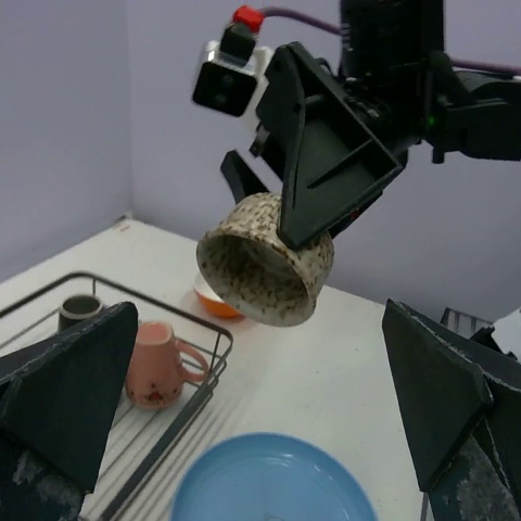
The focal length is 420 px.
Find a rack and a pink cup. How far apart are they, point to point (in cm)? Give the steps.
Rack: pixel (186, 408), depth ~ 48.1 cm
Pink cup: pixel (155, 364), depth ~ 46.7 cm
Gap across the image ~ 6.2 cm
Depth gap = 48.1 - 46.7 = 1.4 cm
Total distance = sqrt(gap across the image**2 + depth gap**2) = sqrt(6.2**2 + 1.4**2) = 6.4 cm
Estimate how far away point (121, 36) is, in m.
0.806
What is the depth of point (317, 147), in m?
0.231
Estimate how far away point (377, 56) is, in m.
0.294
